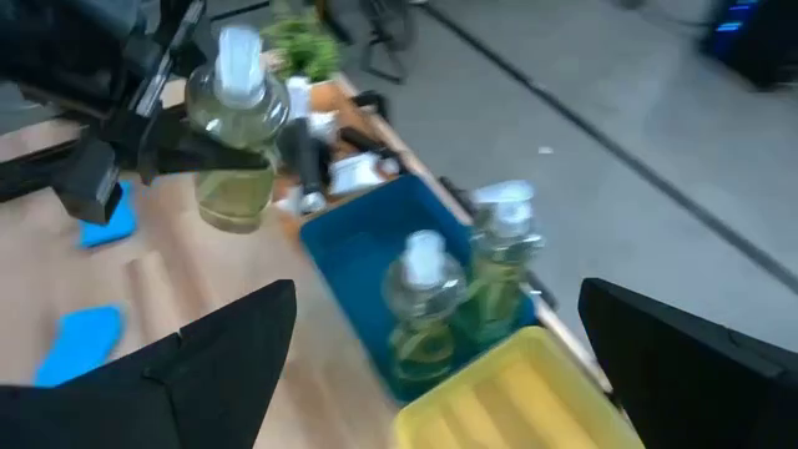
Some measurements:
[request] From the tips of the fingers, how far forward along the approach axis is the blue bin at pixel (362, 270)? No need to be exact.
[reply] Close to 40 cm.
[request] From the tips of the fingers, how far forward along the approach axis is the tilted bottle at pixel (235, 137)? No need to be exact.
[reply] Close to 16 cm.
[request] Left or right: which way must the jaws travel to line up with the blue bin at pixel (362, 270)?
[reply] I'm going with left.
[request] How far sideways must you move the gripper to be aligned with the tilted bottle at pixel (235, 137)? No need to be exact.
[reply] Looks like 12 cm to the left.
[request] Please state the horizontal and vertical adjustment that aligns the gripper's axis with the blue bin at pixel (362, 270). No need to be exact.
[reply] It's 7 cm to the left and 19 cm down in the gripper's frame.
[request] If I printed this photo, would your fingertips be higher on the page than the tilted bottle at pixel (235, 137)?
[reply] No.
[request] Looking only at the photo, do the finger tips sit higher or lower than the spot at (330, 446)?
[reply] In the photo, the finger tips appear higher than the spot at (330, 446).
